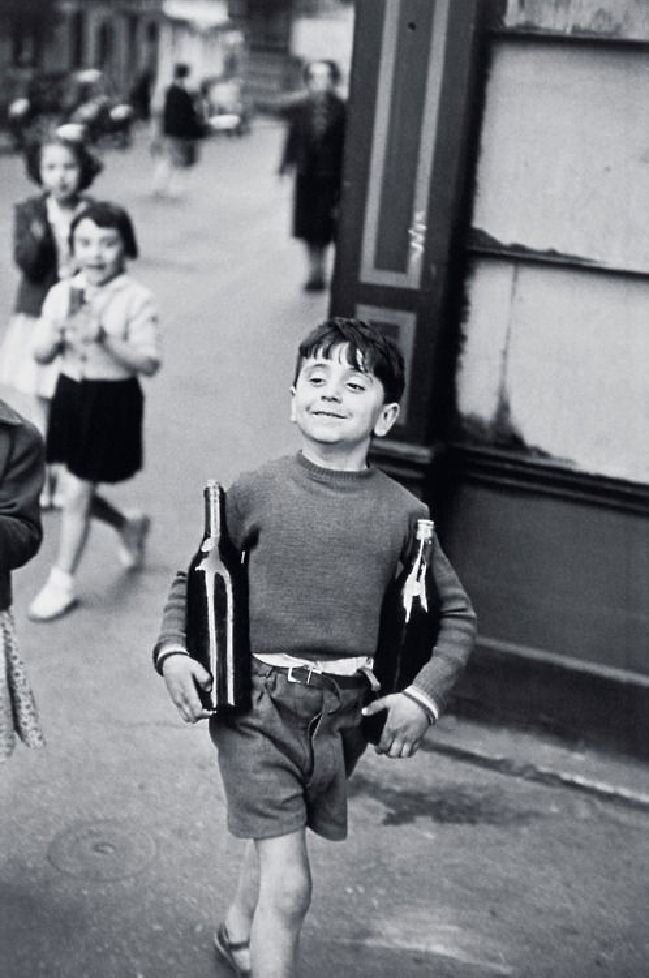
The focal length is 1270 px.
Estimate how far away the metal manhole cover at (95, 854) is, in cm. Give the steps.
Endpoints: (47, 850), (157, 850)
Real span ≈ 30.7 cm
Span in pixels = 157 − 47 = 110 px
Distance = focal length × real span / span in pixels = 1270 × 30.7 / 110 = 354.4 cm
